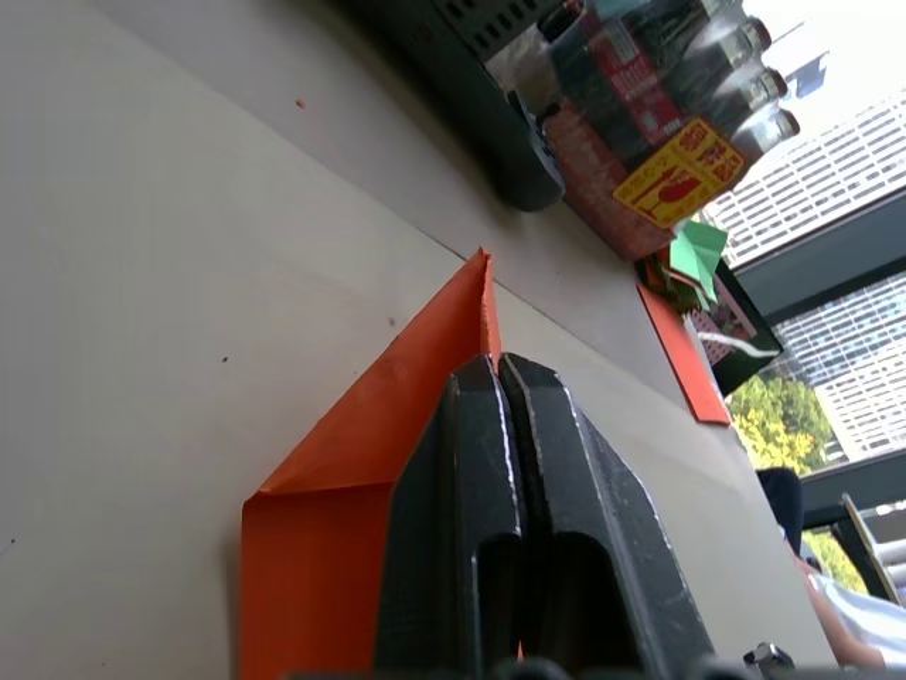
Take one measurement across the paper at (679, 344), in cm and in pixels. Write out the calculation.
True span: about 14.3 cm
Edge pixels: (658, 297), (714, 422)
Span in the image = sqrt((714 - 658)^2 + (422 - 297)^2) = 137 px
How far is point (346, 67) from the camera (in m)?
0.250
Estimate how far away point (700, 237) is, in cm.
55.2
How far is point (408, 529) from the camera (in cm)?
6.3
